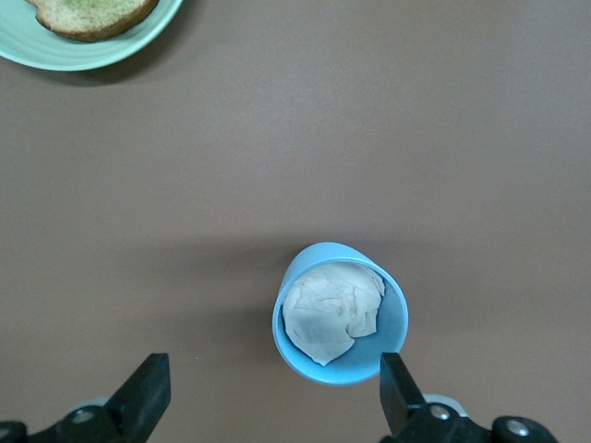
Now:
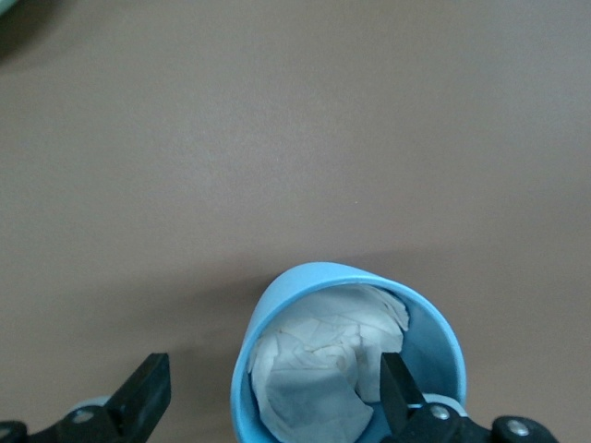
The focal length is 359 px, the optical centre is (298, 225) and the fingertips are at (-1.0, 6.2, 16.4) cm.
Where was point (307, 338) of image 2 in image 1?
[319, 291]
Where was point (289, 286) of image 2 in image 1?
[312, 257]
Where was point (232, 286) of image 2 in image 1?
[269, 249]
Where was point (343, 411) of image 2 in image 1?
[335, 339]
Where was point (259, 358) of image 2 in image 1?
[288, 298]
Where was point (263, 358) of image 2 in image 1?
[290, 298]
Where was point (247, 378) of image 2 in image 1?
[280, 308]
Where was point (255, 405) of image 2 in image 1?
[283, 325]
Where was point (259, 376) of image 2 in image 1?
[286, 308]
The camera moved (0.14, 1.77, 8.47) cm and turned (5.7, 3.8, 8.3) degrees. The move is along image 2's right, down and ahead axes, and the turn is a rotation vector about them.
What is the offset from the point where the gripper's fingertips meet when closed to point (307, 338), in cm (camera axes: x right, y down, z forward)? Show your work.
Match in image 1: (319, 291)
Lens distortion: small, but there's too little parallax to triangulate reliably
Depth by eye ≈ 16.2 cm
Right of the camera = (x − centre x) × depth / focal length = (307 − 298) × 16.2 / 359 = 0.4 cm
Down from the camera = (y − centre y) × depth / focal length = (338 − 225) × 16.2 / 359 = 5.1 cm
From the fingertips = (right, down, depth) − fingertips = (0.4, 5.1, 16.2) − (-1.0, 6.2, 16.4) = (1.4, -1.1, -0.2) cm
Is that point where the fingertips would close? maybe
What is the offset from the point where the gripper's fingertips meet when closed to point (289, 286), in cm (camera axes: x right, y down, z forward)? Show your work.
Match in image 1: (312, 257)
Lens distortion: small
Without the rotation = (312, 257) rotated by (-5.7, -3.8, -8.3) degrees = (295, 293)
Disparity in y = 293 − 286 = 7 px, too small to triangulate
Depth by eye ≈ 15.9 cm
Right of the camera = (x − centre x) × depth / focal length = (289 − 298) × 15.9 / 359 = -0.4 cm
Down from the camera = (y − centre y) × depth / focal length = (286 − 225) × 15.9 / 359 = 2.7 cm
From the fingertips = (right, down, depth) − fingertips = (-0.4, 2.7, 15.9) − (-1.0, 6.2, 16.4) = (0.6, -3.5, -0.5) cm
Is that point where the fingertips would close? no
